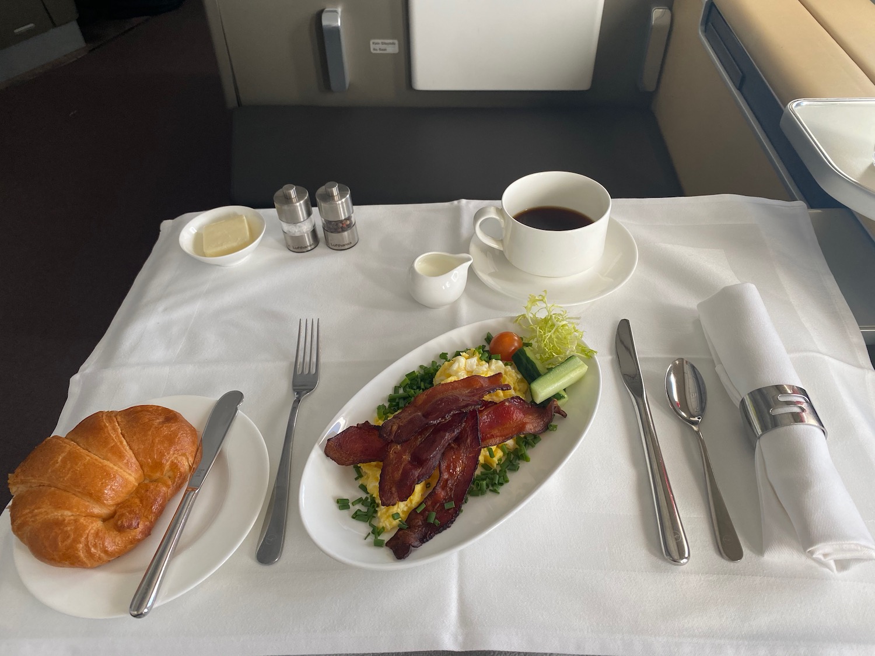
At what distance from the camera does the croissant appear? Reply in plain English.
=> About 44.2 centimetres.
What's the depth to the dinner fork? Reply in plain English.
=> 47.9 centimetres from the camera.
Find the depth of the scrambled egg located at column 448, row 375. Reply in plain English.
=> Its depth is about 50.5 centimetres.
Could you tell me how far apart the dinner fork located at column 283, row 472 and the dinner knife located at column 653, row 452 really are? Reply in plain English.
=> The distance is about 25.1 centimetres.
Let me know the depth of the spoon. Reply in plain English.
=> Looks like 50.5 centimetres.
Let me know the depth of the dinner knife located at column 653, row 452. Reply in plain English.
=> Somewhere near 48.7 centimetres.
